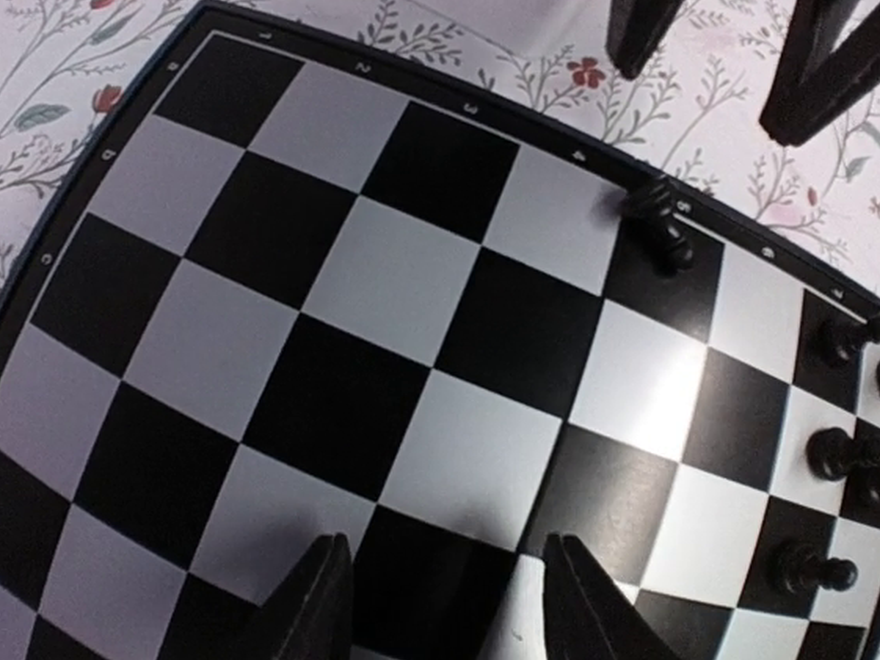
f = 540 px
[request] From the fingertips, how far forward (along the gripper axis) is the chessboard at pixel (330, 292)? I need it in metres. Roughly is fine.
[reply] approximately 0.04 m
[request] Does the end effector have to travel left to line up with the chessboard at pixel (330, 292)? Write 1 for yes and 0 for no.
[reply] 1
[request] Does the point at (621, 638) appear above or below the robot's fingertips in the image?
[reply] below
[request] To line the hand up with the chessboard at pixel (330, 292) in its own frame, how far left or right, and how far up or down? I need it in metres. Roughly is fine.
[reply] left 0.03 m, up 0.04 m
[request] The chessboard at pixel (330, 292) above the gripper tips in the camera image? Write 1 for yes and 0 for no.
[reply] 1
